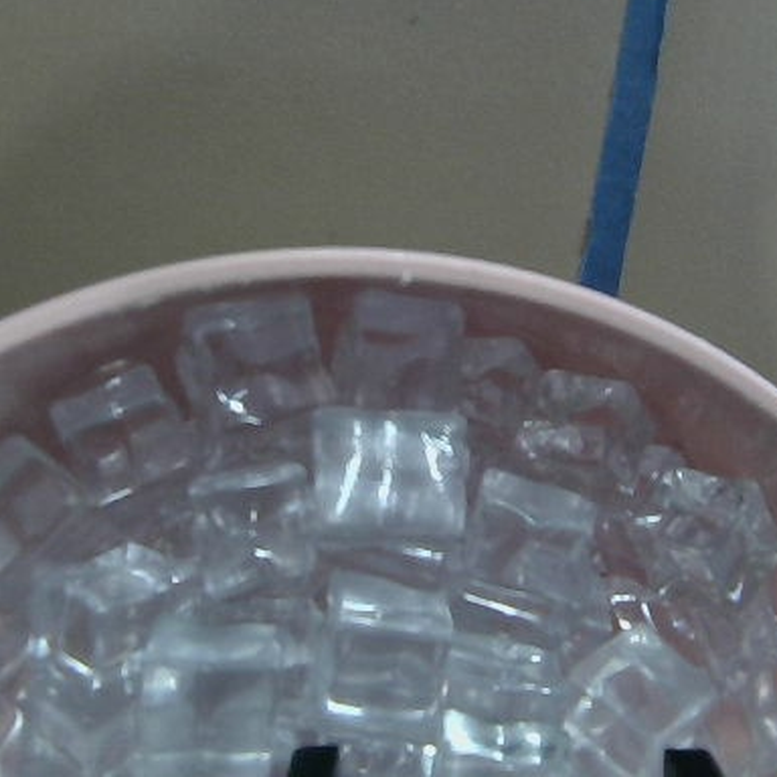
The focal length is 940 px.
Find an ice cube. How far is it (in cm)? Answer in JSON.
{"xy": [399, 340], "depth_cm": 16.3}
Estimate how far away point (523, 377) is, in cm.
17.3
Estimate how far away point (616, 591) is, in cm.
17.6
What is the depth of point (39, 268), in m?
0.21
